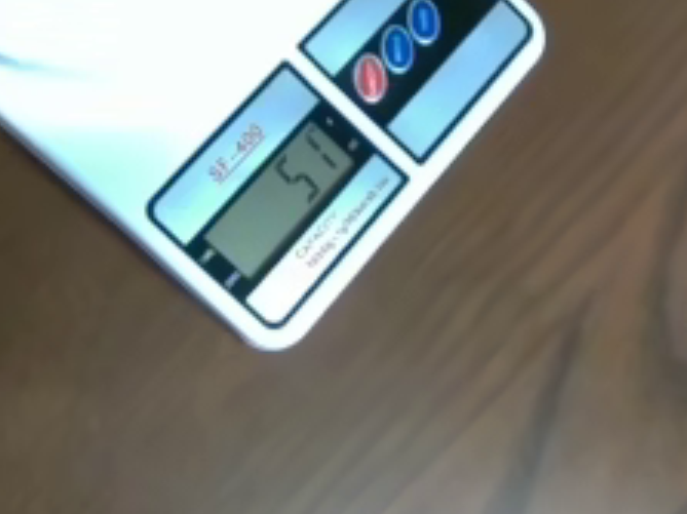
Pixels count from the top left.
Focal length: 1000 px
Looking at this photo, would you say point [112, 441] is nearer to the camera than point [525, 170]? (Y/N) Y
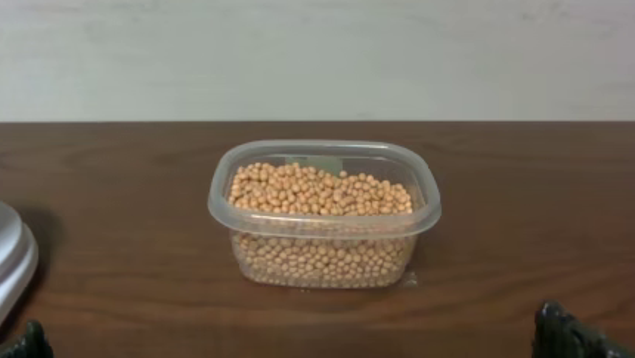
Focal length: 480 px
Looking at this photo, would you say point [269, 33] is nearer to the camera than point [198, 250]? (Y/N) N
